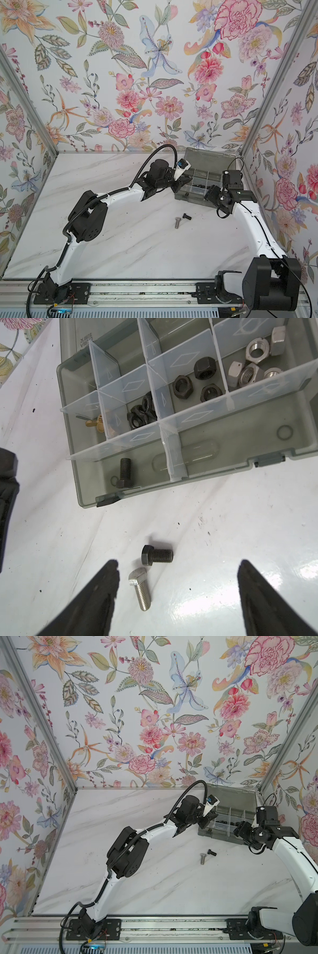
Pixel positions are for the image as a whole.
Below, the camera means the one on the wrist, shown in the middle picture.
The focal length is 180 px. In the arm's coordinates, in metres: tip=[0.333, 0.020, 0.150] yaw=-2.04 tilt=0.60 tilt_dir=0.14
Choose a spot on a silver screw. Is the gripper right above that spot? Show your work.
Silver screw: pixel (140, 589)
Spot straight below the gripper: (219, 516)
Gap right in the image ≈ -0.107 m
Gap up in the image ≈ -0.103 m
Image right, in the arm's axes = (cos(yaw), sin(yaw)) = (cos(-2.04), sin(-2.04)) = (-0.452, -0.892)
Image up, in the arm's axes = (-sin(yaw), cos(yaw)) = (0.892, -0.452)
Move = gap right × image right + gap up × image up = -0.107 × (-0.452, -0.892) + (-0.103) × (0.892, -0.452) = (-0.044, 0.142) m
New position = tip + move = (0.333, 0.020) + (-0.044, 0.142) = (0.289, 0.162) m
Distance to move = √((-0.044)² + 0.142²) = 0.149 m
Lined up (within 0.02 m)? 0.149 ≥ 0.02, so no
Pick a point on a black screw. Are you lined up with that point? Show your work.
Black screw: pixel (124, 472)
Spot straight below the gripper: (219, 516)
Gap right in the image ≈ -0.128 m
Gap up in the image ≈ 0.051 m
Image right, in the arm's axes = (cos(yaw), sin(yaw)) = (cos(-2.04), sin(-2.04)) = (-0.452, -0.892)
Image up, in the arm's axes = (-sin(yaw), cos(yaw)) = (0.892, -0.452)
Move = gap right × image right + gap up × image up = -0.128 × (-0.452, -0.892) + 0.051 × (0.892, -0.452) = (0.103, 0.091) m
New position = tip + move = (0.333, 0.020) + (0.103, 0.091) = (0.436, 0.111) m
Distance to move = √(0.103² + 0.091²) = 0.137 m
Lined up (within 0.02 m)? 0.137 ≥ 0.02, so no
